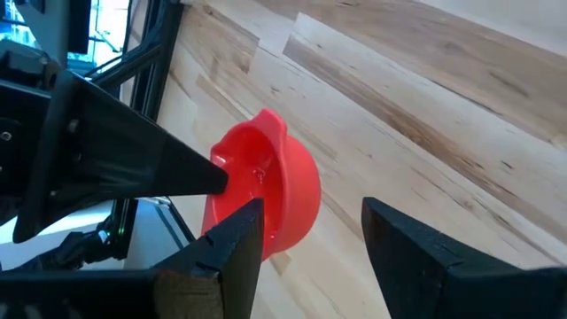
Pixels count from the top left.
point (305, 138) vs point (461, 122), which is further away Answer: point (305, 138)
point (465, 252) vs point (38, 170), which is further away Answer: point (38, 170)
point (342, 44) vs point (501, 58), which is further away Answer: point (342, 44)
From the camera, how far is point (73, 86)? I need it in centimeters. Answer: 9.5
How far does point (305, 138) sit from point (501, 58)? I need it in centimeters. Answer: 17.0
